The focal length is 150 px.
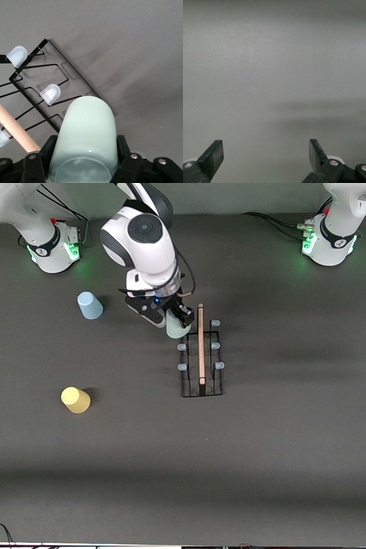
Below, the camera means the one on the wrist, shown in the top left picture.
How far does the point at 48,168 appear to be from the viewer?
12.4 cm

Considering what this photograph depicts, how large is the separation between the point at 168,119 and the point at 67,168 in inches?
11.12

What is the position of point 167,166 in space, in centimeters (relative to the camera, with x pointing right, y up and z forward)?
(5.1, -5.0, 9.7)

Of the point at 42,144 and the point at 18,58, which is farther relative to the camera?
the point at 42,144

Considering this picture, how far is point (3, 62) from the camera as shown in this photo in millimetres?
199

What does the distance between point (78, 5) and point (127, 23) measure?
0.360 ft

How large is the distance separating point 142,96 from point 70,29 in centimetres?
21.2

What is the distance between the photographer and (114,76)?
32.0 centimetres

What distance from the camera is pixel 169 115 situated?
1.051 feet

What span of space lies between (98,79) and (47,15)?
17.7cm

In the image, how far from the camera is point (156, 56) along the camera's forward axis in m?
0.303

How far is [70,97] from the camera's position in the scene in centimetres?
34.0

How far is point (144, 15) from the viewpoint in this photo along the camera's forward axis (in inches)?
11.52

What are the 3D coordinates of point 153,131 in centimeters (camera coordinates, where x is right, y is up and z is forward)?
(14.1, -9.2, 33.1)

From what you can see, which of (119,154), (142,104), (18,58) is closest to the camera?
(119,154)

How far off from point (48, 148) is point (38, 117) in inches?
9.60

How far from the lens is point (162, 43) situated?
0.297 meters

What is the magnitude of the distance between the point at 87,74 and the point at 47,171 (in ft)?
0.761

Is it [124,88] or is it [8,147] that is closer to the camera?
[124,88]

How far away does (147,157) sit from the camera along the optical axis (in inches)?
13.49

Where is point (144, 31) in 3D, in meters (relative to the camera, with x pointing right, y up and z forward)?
(0.107, 0.123, 0.298)

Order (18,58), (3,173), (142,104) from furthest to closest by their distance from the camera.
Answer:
1. (142,104)
2. (18,58)
3. (3,173)

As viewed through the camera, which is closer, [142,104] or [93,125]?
[93,125]
